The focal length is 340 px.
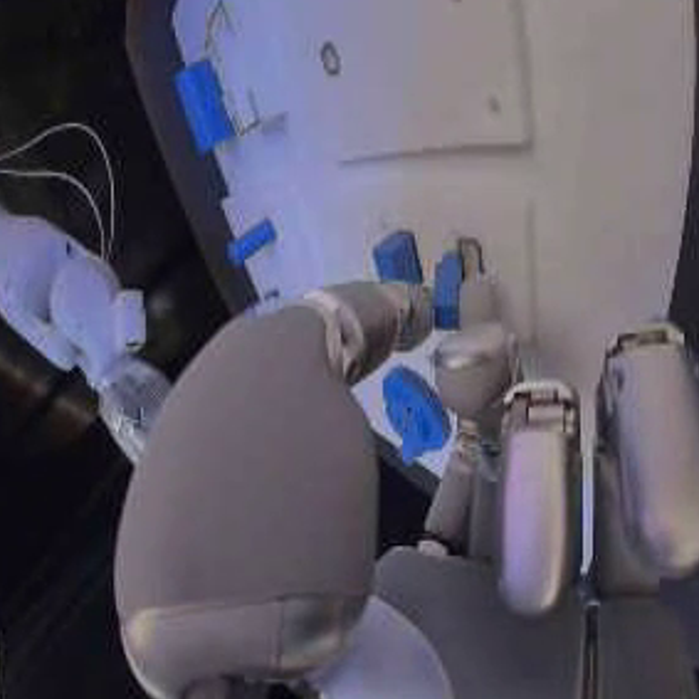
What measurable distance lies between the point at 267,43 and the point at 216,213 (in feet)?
0.972

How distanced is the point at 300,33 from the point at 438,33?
86mm

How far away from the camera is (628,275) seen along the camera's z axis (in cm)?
8.5

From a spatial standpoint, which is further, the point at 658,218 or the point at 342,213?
the point at 342,213

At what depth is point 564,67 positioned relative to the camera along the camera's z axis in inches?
2.81

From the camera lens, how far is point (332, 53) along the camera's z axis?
133 millimetres

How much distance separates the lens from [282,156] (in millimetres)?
219

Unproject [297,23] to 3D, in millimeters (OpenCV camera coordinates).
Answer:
(-31, -131, 140)

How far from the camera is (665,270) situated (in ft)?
0.240

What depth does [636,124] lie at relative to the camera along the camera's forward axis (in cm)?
6.3

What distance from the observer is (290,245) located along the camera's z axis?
27.0 centimetres

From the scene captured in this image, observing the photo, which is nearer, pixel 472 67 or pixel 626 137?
pixel 626 137

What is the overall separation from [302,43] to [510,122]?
4.52 inches

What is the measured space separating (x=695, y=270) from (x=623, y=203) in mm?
29

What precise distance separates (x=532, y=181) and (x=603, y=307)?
4.5 cm

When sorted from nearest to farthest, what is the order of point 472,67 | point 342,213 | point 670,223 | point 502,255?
point 670,223, point 472,67, point 502,255, point 342,213

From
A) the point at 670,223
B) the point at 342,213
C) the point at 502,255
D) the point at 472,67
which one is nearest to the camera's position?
the point at 670,223

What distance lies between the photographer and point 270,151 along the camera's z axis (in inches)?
9.05

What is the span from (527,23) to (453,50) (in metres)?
0.026

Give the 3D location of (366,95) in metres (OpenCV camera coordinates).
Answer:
(0.005, -0.088, 0.130)

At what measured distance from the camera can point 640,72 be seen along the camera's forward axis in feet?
0.182

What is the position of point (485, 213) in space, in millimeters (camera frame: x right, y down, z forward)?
(50, -42, 117)

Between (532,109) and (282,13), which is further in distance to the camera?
(282,13)
